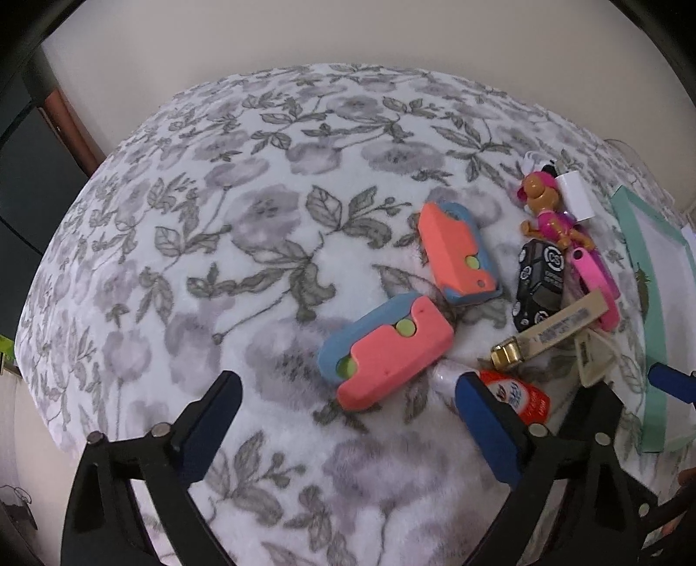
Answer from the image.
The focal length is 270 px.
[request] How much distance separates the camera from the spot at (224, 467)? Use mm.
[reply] 128
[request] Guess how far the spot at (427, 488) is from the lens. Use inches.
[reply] 4.7
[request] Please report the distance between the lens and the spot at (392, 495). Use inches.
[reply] 4.7
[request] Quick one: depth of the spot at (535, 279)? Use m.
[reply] 0.141
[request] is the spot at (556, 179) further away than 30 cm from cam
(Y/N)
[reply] N
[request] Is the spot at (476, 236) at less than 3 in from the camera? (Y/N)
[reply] N
